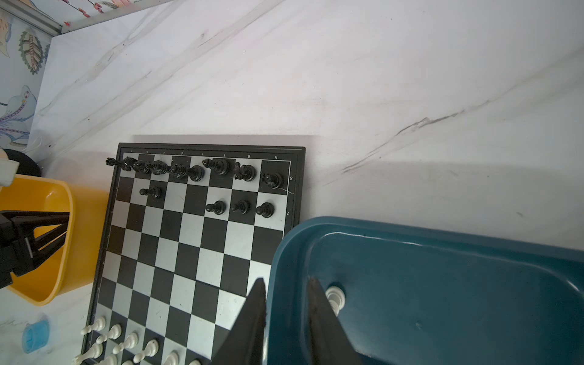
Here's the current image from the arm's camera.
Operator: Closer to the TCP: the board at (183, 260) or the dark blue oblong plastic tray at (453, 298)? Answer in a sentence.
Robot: Considering the board and the dark blue oblong plastic tray, the one nearest the gripper tips turns out to be the dark blue oblong plastic tray.
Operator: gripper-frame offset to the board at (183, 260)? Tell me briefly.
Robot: Shift 125 mm left, 122 mm down and 124 mm forward.
